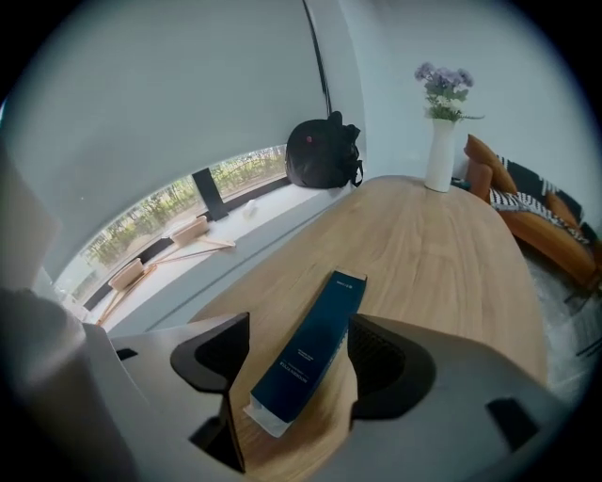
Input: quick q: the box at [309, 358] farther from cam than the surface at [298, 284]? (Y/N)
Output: N.
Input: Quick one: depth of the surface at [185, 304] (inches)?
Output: Its depth is about 16.5 inches.
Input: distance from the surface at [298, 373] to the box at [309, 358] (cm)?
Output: Straight line: 1.8 centimeters.
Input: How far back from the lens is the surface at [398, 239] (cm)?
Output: 23.0 centimeters, roughly.
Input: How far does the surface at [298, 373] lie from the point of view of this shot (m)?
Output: Its depth is about 0.109 meters.
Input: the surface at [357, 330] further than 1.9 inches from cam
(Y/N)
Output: Y.
